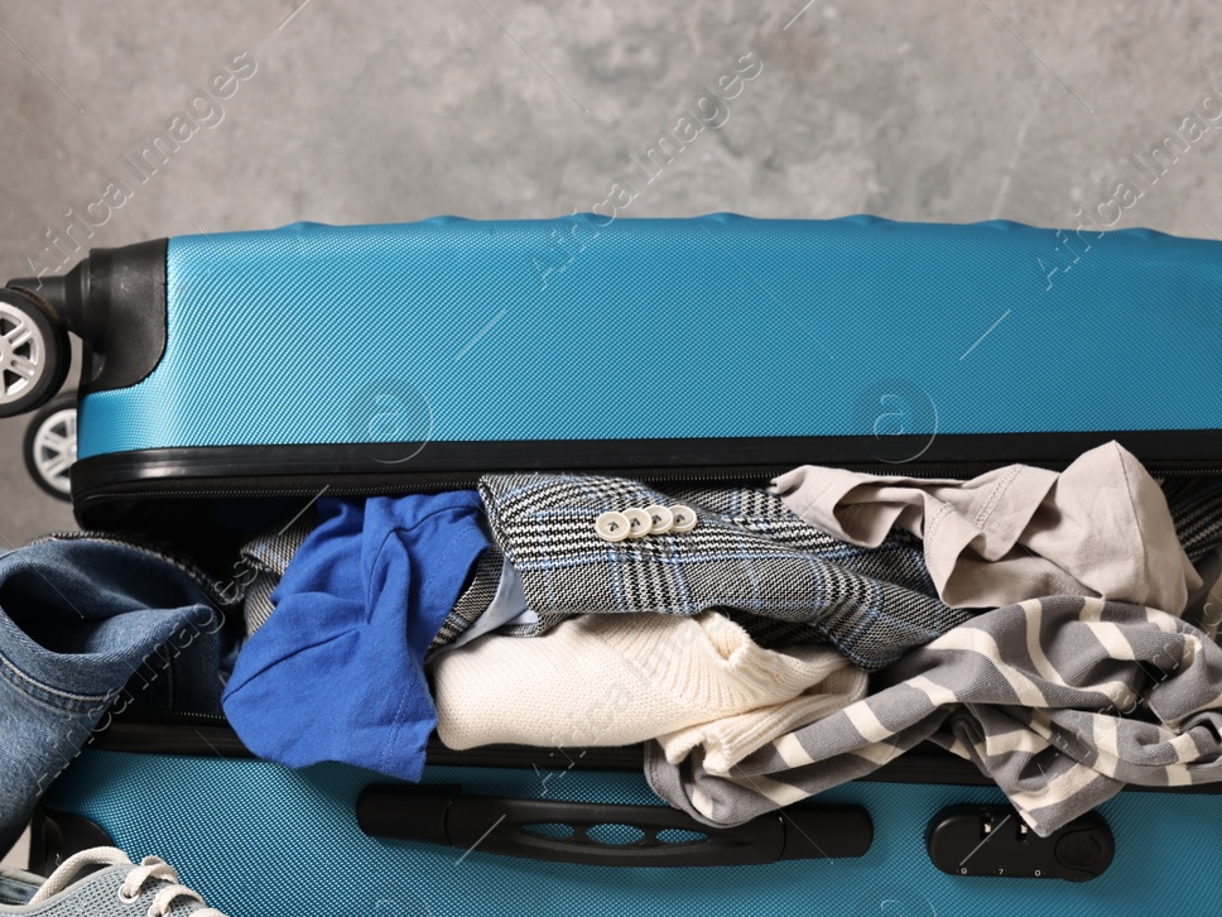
**If you measured straight from the open suitcase at <668, 418> to pixel <1207, 356> with a ruler, what would you get (centimeters)?**
24.2 cm

**If you measured straight from the combination lock at <1016, 845> to pixel <378, 821> with a ruler, what would you get (centimeters)?**
28.9 cm

**If you measured straight from pixel <523, 269> to pixel <828, 46> with a ruler, what would you get (centimeters)?**
42.7 cm

